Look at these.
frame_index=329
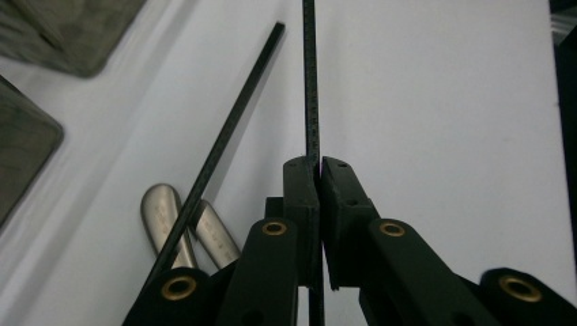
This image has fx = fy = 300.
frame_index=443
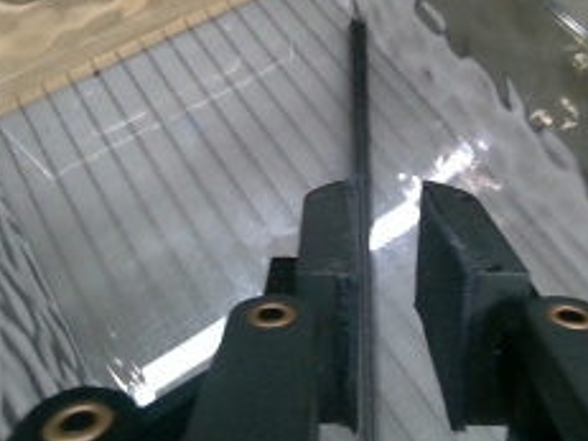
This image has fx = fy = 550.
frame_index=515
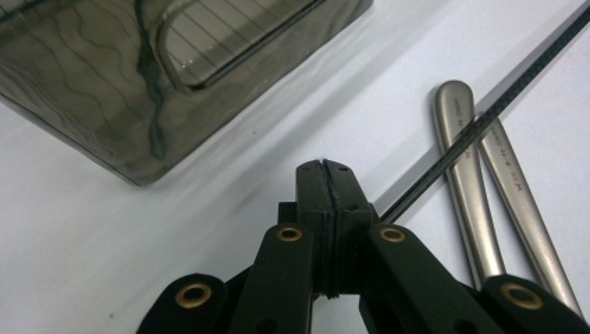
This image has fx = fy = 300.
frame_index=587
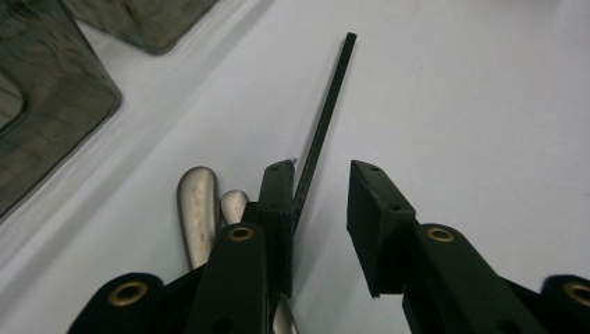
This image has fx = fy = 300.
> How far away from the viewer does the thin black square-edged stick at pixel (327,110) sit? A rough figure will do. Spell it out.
Seventeen centimetres
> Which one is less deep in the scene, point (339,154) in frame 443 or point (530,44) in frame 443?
Point (530,44) in frame 443
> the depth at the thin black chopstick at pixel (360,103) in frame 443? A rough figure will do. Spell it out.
Twenty-one centimetres
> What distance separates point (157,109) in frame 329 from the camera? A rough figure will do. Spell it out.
Seventeen centimetres
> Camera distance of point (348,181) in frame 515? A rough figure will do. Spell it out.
Nine centimetres
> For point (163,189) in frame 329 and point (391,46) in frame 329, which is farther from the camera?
Point (391,46) in frame 329
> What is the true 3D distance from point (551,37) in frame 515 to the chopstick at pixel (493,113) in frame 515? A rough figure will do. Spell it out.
Seven centimetres
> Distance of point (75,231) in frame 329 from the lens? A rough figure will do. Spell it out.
Fourteen centimetres
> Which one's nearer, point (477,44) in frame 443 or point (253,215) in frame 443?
Point (477,44) in frame 443
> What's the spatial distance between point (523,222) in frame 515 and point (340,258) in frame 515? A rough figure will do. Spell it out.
Nine centimetres
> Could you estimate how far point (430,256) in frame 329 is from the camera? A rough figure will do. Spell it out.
Six centimetres
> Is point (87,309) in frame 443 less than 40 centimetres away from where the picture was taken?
Yes
